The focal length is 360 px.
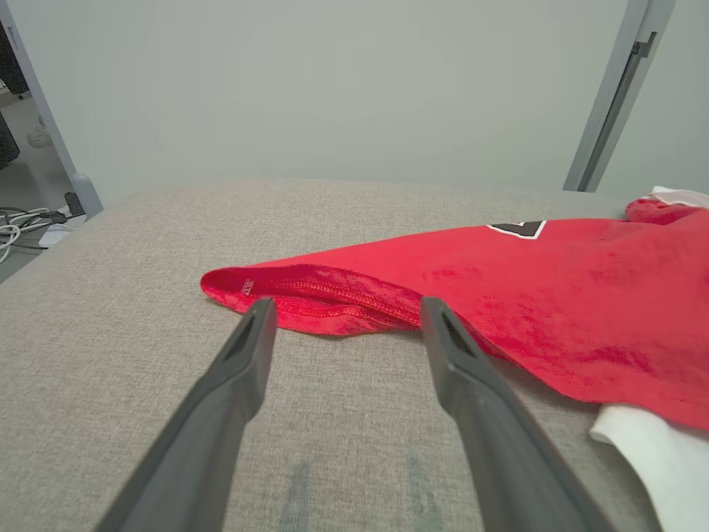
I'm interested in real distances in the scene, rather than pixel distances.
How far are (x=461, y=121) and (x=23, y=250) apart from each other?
112.7cm

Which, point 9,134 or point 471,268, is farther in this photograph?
point 9,134

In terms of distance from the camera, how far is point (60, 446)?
158mm

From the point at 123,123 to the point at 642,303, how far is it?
81.2cm

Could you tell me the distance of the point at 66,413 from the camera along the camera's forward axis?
17.1 cm

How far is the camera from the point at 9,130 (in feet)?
4.383

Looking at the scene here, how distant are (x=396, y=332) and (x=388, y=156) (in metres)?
0.516

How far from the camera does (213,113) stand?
0.649 meters

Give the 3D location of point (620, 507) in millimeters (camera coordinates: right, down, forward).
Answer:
(105, 96, 133)

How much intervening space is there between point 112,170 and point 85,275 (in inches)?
23.26

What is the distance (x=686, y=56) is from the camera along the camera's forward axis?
529 mm

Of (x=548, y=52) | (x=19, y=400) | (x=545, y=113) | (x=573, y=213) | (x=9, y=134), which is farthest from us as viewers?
(x=9, y=134)

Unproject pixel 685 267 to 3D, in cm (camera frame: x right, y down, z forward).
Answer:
(17.4, 0.0, 18.3)

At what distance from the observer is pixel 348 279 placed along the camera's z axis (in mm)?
205

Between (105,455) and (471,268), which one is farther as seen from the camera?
(471,268)

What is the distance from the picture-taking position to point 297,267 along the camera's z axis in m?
0.209

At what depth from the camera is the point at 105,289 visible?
0.815 ft

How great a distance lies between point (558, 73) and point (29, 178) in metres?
1.659

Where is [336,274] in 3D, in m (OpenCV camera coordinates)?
(-0.010, 0.005, 0.204)

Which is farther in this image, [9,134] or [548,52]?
[9,134]

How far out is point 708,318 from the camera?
0.165 m

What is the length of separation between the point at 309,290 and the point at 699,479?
0.653 feet

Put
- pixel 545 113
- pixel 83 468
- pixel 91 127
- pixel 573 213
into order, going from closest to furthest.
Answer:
1. pixel 83 468
2. pixel 573 213
3. pixel 545 113
4. pixel 91 127
